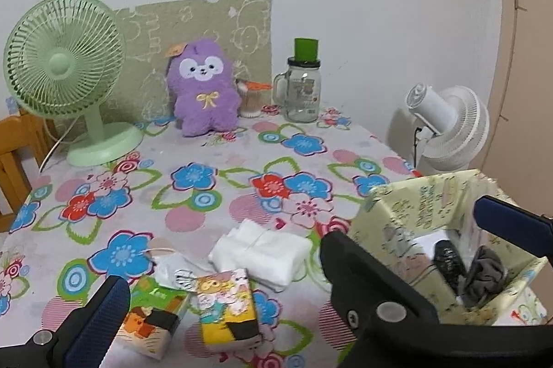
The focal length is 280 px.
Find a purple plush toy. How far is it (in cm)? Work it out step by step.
Position in the image: (203, 85)
Edges: (171, 95), (234, 80)
Span in pixels = sqrt((234 - 171)**2 + (95 - 80)**2) = 65 px
Actual span ~ 13.3 cm
Depth = focal length * actual span / span in pixels = 280 * 13.3 / 65 = 57.3 cm
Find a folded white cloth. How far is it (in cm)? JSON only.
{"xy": [260, 252], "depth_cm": 27.4}
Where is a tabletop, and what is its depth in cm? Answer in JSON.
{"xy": [191, 208], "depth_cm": 37.7}
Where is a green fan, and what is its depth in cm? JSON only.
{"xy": [65, 72], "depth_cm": 33.7}
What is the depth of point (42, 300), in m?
0.25
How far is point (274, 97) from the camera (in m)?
0.68
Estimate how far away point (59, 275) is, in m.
0.28
